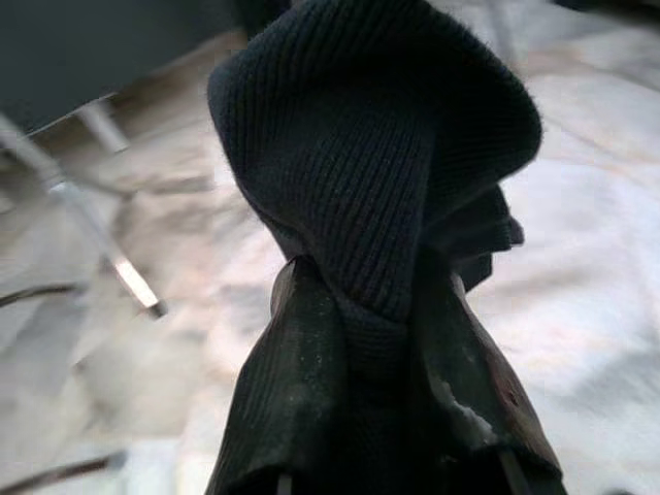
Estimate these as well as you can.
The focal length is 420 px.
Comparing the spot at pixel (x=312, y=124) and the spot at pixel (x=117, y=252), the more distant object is the spot at pixel (x=117, y=252).
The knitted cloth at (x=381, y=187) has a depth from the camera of 0.065 metres.
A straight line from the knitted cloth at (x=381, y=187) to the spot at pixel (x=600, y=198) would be 1.016 metres long.
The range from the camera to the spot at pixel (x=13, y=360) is 0.921 metres.
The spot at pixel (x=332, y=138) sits 0.067 metres from the camera.
